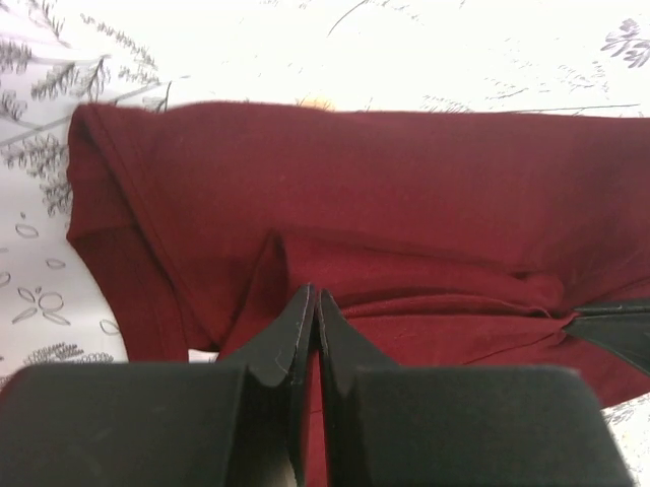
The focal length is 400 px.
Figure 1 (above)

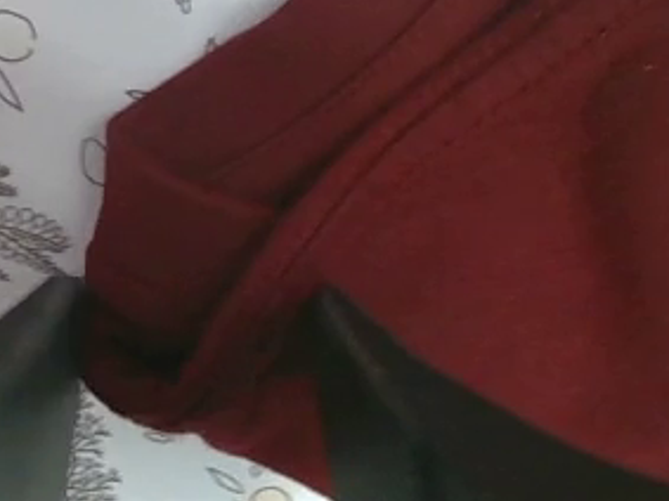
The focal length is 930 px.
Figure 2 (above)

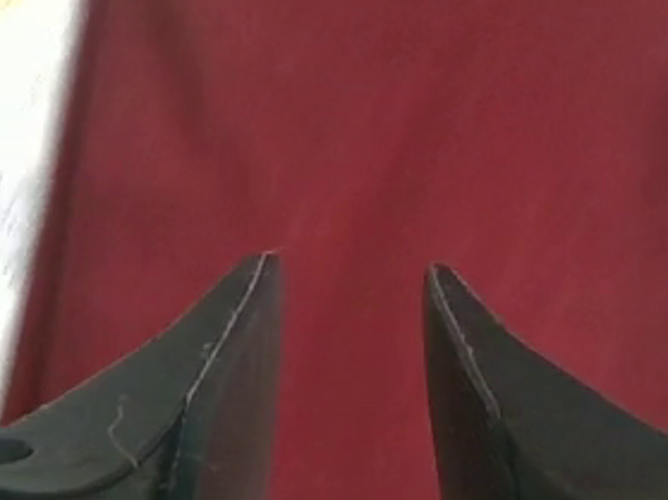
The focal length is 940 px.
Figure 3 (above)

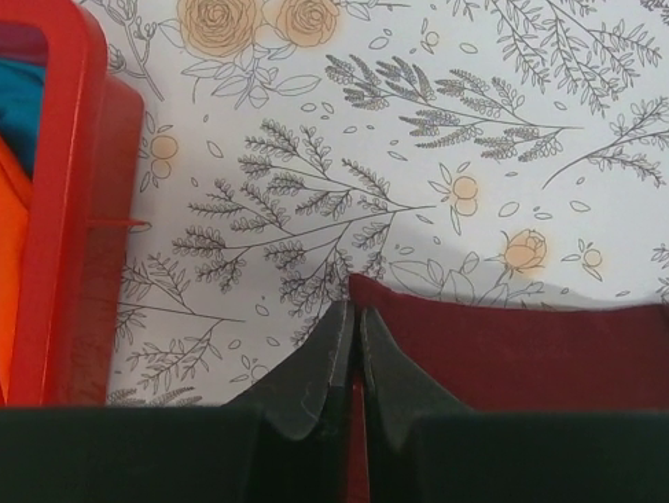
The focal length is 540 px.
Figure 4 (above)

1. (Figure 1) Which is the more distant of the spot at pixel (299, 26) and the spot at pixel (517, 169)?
spot at pixel (517, 169)
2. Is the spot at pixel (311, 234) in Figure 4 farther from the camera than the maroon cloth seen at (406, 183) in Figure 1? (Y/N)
Y
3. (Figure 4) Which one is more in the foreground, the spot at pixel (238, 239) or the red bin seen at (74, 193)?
red bin seen at (74, 193)
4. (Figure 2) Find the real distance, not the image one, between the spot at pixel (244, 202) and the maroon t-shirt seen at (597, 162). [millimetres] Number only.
52
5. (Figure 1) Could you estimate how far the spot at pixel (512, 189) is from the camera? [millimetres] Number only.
228
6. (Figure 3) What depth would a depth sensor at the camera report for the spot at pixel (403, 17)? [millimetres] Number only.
227
